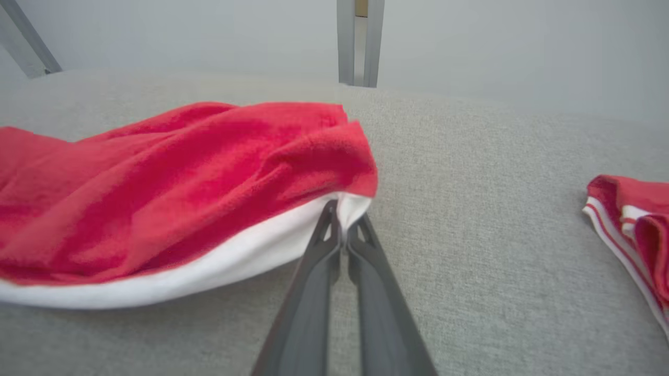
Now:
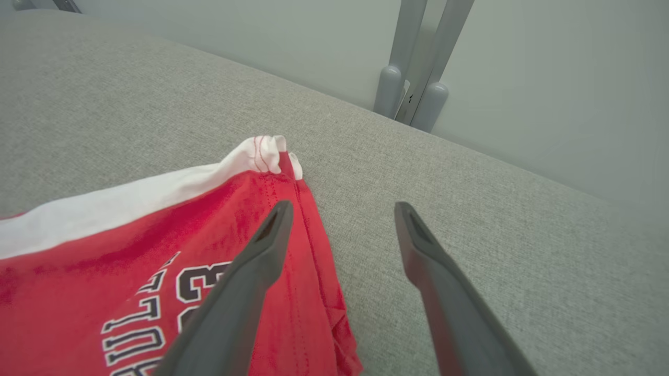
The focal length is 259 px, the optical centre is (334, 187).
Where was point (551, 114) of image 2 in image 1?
[457, 87]
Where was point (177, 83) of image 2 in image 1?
[200, 76]
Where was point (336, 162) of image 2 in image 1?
[310, 89]
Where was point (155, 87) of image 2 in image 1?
[186, 79]
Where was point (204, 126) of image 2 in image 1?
[224, 87]
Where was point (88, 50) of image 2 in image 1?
[130, 73]
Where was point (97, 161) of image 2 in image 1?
[160, 105]
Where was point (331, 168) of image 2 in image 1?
[307, 91]
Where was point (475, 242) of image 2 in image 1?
[397, 103]
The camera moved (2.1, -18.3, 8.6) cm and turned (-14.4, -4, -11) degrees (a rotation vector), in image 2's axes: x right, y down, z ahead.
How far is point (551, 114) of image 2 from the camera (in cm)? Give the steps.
Same point in image 1: (457, 87)
Lens distortion: small
Without the rotation = (457, 87) rotated by (14.4, 4, 11) degrees = (526, 30)
Shift in y = 30 - 114 = -84 px
Pixels from centre = 30 - 187 = -157 px
Depth = (focal length * move down - pixels from centre * move ahead) / shift = (259 * (-18.3) - (-157) * 8.6) / (-84) = (-4739.7 - (-1350.2)) / (-84) = -3389.5 / (-84) = 40.4 cm
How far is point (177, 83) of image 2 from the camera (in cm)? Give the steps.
Same point in image 1: (200, 76)
Lens distortion: small
Without the rotation = (200, 76) rotated by (14.4, 4, 11) degrees = (235, -33)
Shift in y = -33 - 83 = -116 px
Pixels from centre = -33 - 187 = -220 px
Depth = (focal length * move down - pixels from centre * move ahead) / shift = (259 * (-18.3) - (-220) * 8.6) / (-116) = (-4739.7 - (-1892)) / (-116) = -2847.7 / (-116) = 24.5 cm
